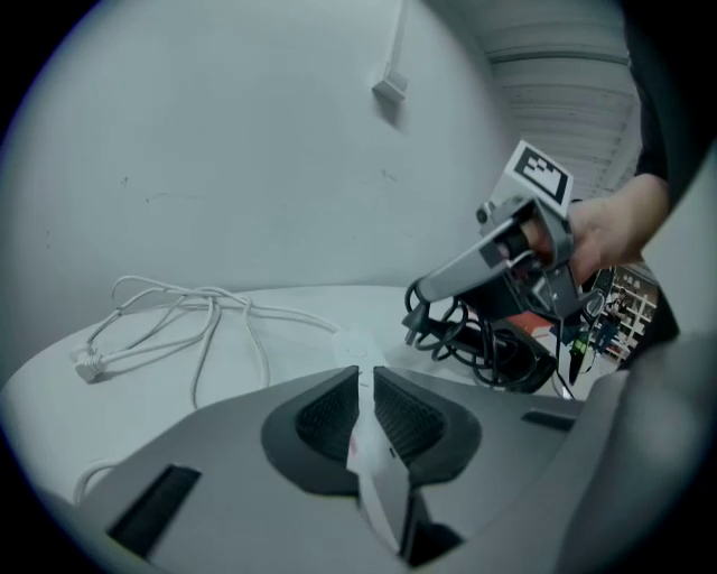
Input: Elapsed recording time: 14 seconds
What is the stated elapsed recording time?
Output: 14 seconds
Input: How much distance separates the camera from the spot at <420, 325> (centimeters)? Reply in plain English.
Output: Maybe 15.5 cm.
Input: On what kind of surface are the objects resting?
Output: The objects are resting on a white tabletop with a curved edge, beside a pale wall.
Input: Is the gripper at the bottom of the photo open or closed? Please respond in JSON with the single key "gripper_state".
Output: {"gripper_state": "closed"}
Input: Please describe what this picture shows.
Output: A fisheye view over a gripper shows a white tabletop with a white cable and plug on the left, while on the right a person's hand holds a grey device bearing a black-and-white square marker near a coiled black cord.
